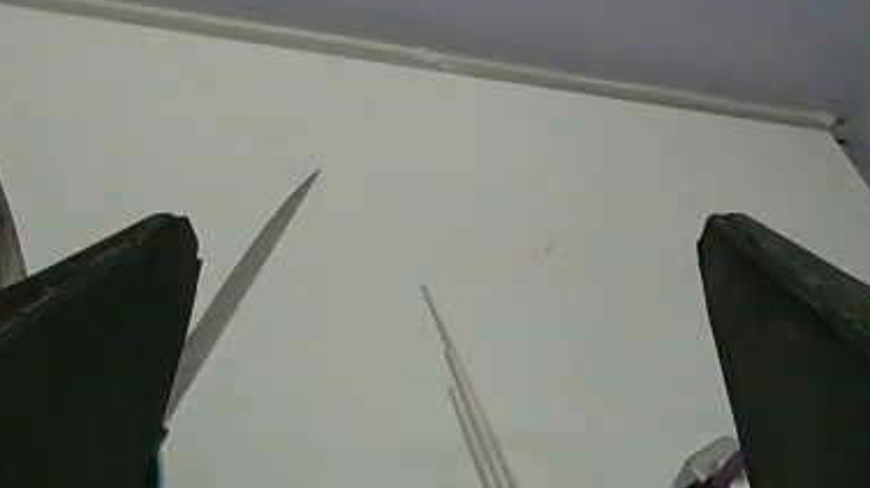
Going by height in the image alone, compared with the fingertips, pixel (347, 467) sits lower.
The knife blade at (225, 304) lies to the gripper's left.
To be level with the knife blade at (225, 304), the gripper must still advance 9.4 centimetres.
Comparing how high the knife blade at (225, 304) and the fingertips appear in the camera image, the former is lower.
